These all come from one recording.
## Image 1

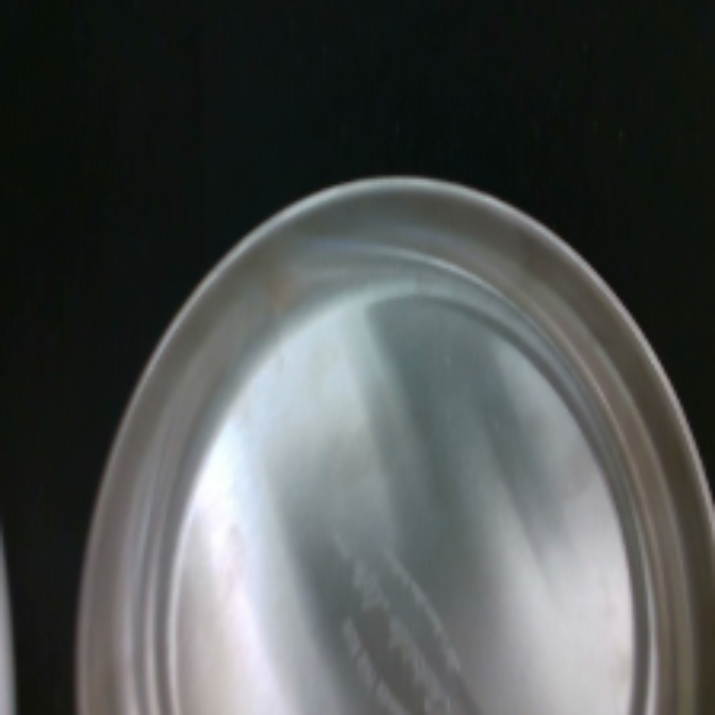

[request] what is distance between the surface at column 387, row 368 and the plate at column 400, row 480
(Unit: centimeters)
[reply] 2.1 centimetres
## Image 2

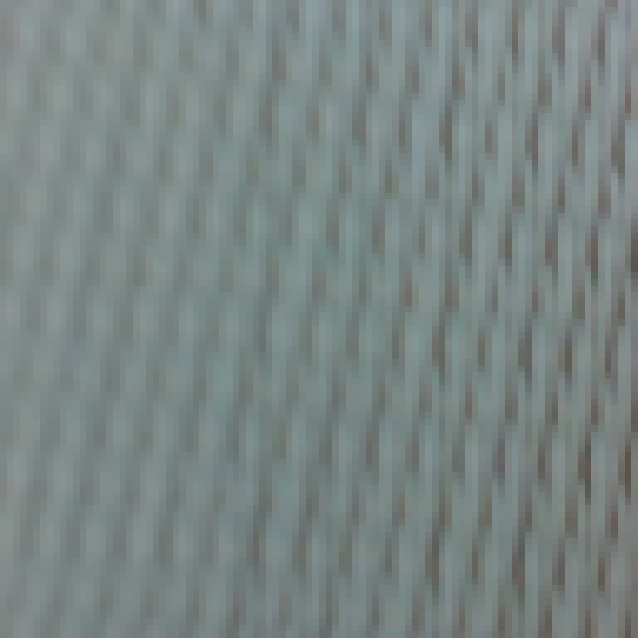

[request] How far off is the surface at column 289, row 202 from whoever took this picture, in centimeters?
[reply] 10.1 centimetres
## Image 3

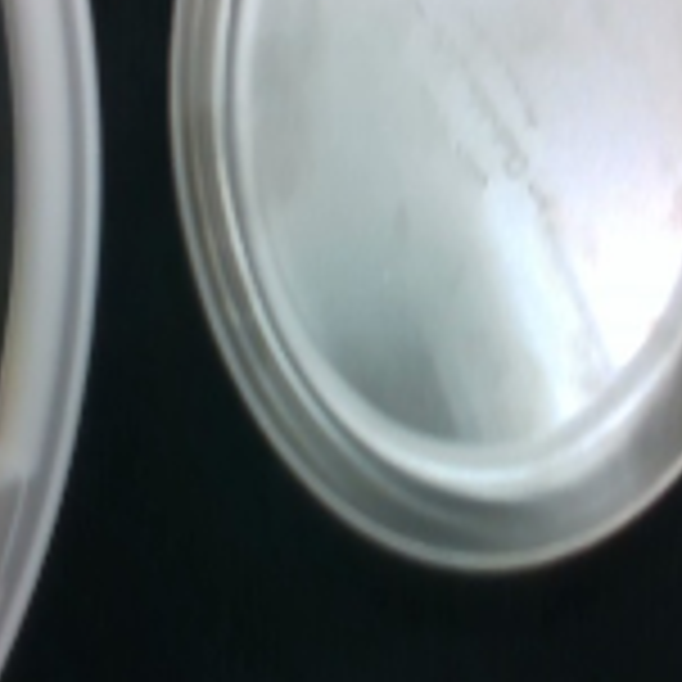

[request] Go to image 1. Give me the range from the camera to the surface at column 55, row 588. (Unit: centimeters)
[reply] 21.9 centimetres
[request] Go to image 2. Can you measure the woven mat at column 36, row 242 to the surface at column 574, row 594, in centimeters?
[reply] 3.7 centimetres
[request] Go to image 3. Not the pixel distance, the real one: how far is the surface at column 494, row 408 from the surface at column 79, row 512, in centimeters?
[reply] 11.5 centimetres
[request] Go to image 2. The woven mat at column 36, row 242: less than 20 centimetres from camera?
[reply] yes
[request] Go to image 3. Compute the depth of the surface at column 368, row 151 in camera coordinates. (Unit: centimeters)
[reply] 30.2 centimetres
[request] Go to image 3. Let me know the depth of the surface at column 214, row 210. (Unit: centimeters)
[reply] 29.7 centimetres
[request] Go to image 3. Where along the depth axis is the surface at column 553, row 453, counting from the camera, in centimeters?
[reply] 30.0 centimetres
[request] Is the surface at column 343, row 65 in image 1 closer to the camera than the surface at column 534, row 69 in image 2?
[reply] no
